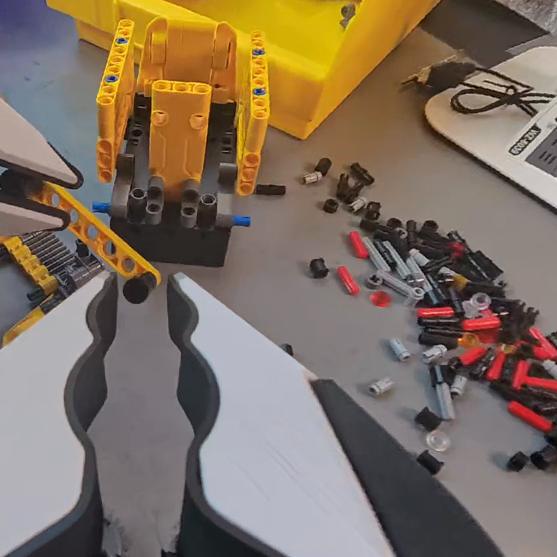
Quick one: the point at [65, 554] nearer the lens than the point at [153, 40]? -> yes
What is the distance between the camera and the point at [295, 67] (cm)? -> Looks like 28.8 cm.
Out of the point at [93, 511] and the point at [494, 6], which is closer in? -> The point at [93, 511], it seems.
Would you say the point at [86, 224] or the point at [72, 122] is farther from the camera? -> The point at [72, 122] is farther.
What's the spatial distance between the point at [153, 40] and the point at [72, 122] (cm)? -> 8.2 cm
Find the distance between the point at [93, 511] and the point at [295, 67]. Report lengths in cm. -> I'd say 26.4 cm.
